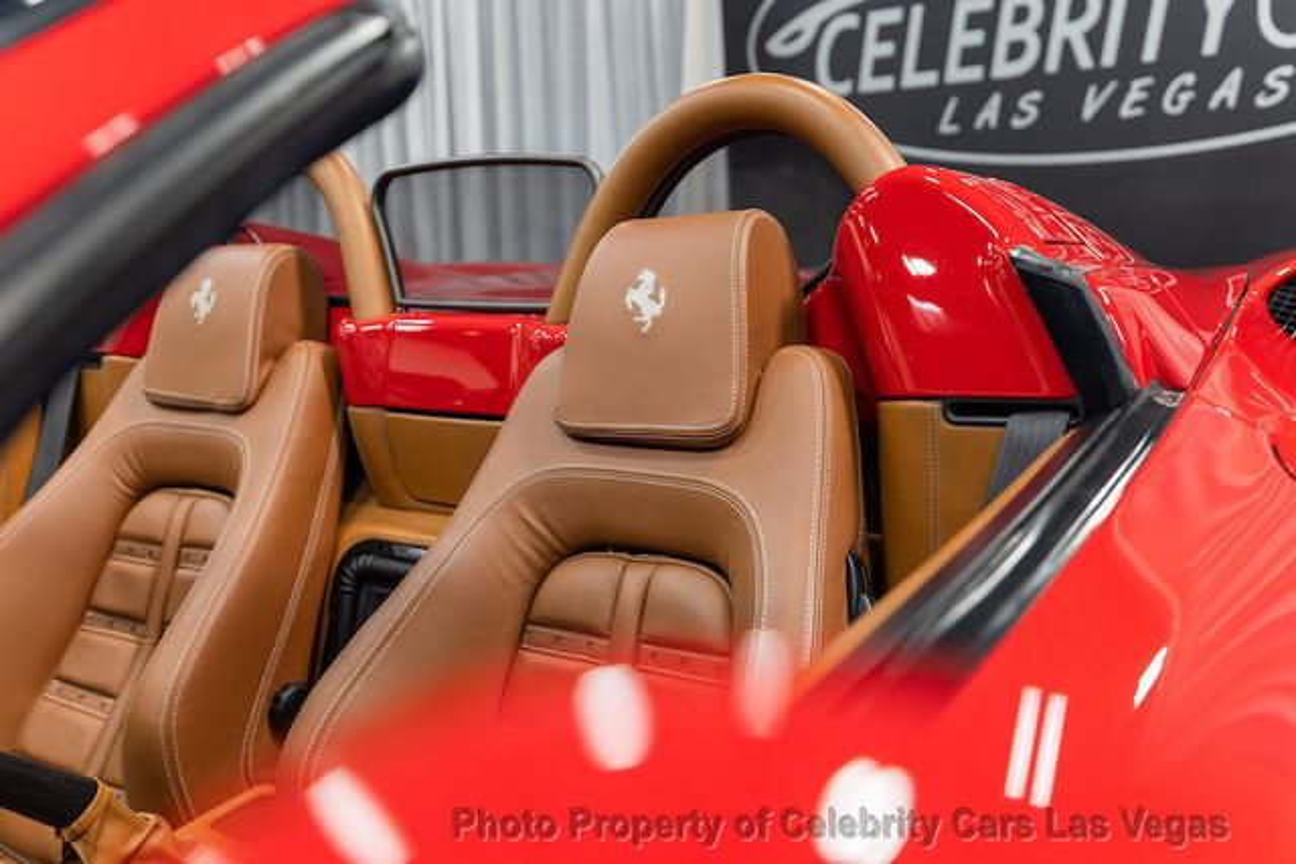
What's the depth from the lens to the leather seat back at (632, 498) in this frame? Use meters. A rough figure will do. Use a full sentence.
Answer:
The leather seat back at (632, 498) appears at a camera distance of 1.30m.
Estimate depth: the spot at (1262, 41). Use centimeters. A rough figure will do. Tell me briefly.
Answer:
The depth of the spot at (1262, 41) is 185cm.
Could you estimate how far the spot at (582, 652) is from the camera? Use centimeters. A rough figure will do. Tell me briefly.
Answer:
Measured from the camera, the spot at (582, 652) is 132cm away.
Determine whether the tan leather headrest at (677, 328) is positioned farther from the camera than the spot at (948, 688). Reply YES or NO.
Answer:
YES
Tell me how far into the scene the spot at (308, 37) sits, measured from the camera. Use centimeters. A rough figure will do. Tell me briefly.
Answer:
From the lens, the spot at (308, 37) is about 63cm away.
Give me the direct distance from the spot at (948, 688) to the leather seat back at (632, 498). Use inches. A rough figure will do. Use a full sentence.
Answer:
Going straight from the spot at (948, 688) to the leather seat back at (632, 498) covers 24in.
